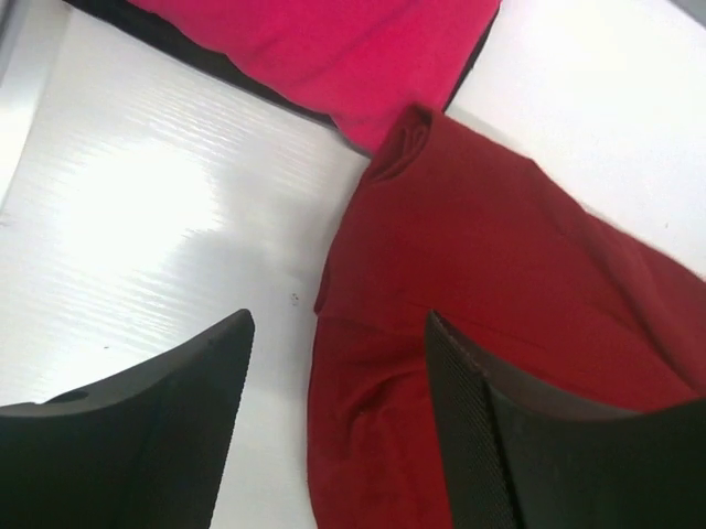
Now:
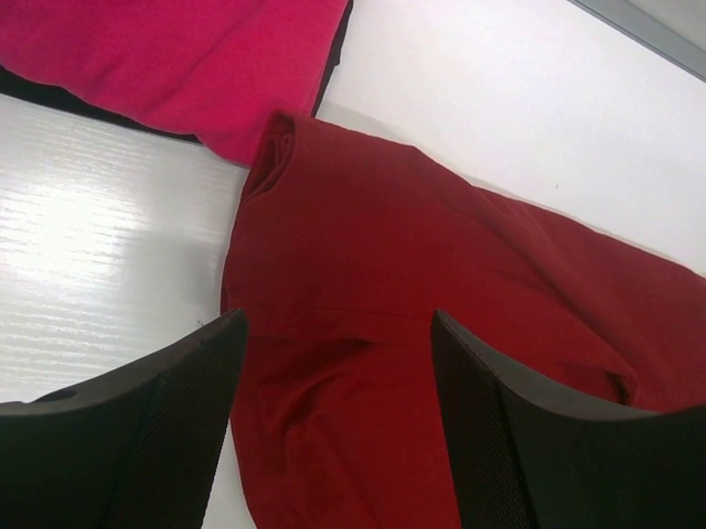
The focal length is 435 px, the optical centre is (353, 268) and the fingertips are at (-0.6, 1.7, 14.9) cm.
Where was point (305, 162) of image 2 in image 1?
[432, 156]
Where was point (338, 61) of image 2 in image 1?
[473, 65]
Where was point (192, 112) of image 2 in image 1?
[334, 94]
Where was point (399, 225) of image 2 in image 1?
[502, 237]
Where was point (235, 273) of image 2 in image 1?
[340, 254]
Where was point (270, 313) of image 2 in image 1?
[364, 299]
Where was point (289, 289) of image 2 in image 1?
[386, 279]
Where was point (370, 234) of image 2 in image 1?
[472, 240]
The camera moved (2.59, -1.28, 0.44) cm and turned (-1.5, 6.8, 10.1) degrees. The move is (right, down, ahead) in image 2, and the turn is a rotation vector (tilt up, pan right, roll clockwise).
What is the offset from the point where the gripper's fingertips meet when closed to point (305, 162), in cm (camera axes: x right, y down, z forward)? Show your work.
Same point in image 1: (432, 156)
Lens distortion: small
With the camera's turn undone = (432, 156) rotated by (1.5, -6.8, -10.1) degrees = (359, 138)
Parallax in x = 359 - 305 = 54 px
Pixels from centre = 359 - 353 = 6 px
Depth = (focal length × move right - pixels from centre × move ahead) / parallax = (435 × 2.59 - 6 × 0.44) / 54 = (1126.65 - 2.64) / 54 = 1124.01 / 54 = 20.8 cm
Right of the camera = (x - centre x) × depth / focal length = (305 - 353) × 20.8 / 435 = -2.3 cm
Down from the camera = (y - centre y) × depth / focal length = (162 - 268) × 20.8 / 435 = -5.1 cm
Offset = (right, down, depth) - fingertips = (-2.3, -5.1, 20.8) - (-0.6, 1.7, 14.9) = (-1.7, -6.8, 5.9) cm
Between the fingers? no
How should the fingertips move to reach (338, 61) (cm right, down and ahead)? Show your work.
Same point in image 1: (473, 65)
Lens distortion: small
With the camera's turn undone = (473, 65) rotated by (1.5, -6.8, -10.1) degrees = (383, 42)
Parallax in x = 383 - 338 = 45 px
Pixels from centre = 383 - 353 = 30 px
Depth = (focal length × move right - pixels from centre × move ahead) / parallax = (435 × 2.59 - 30 × 0.44) / 45 = (1126.65 - 13.2) / 45 = 1113.45 / 45 = 24.7 cm
Right of the camera ≈ -0.9 cm
Down from the camera ≈ -11.9 cm
Offset = (right, down, depth) - fingertips = (-0.9, -11.9, 24.7) - (-0.6, 1.7, 14.9) = (-0.3, -13.6, 9.8) cm
Between the fingers? no
